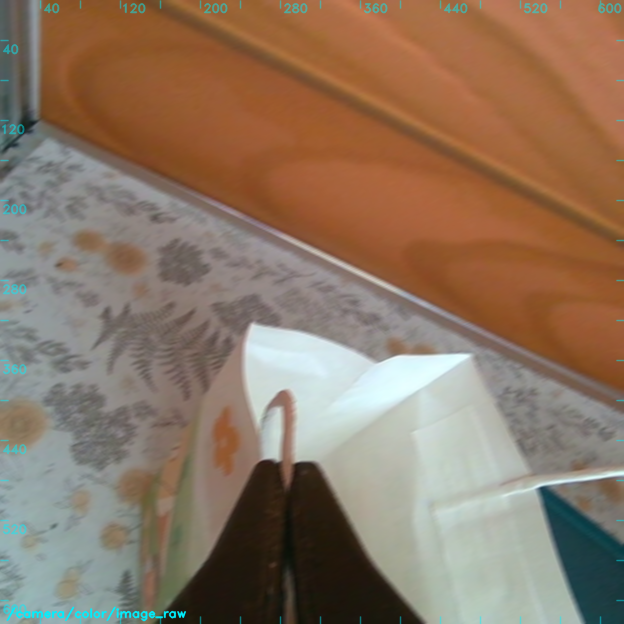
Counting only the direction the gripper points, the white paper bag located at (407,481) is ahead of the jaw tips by 0.106 meters.
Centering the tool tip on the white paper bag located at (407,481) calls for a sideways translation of 0.059 meters right.
